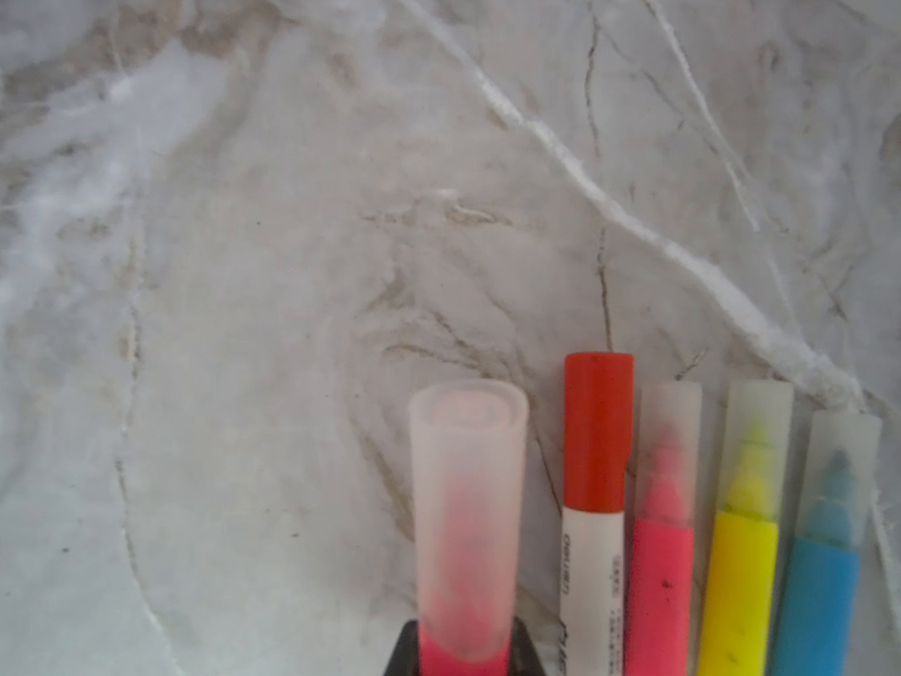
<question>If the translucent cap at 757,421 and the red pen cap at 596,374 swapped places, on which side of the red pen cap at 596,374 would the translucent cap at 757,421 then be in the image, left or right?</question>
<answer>Left</answer>
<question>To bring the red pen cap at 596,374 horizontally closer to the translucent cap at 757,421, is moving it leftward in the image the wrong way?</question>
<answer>Yes</answer>
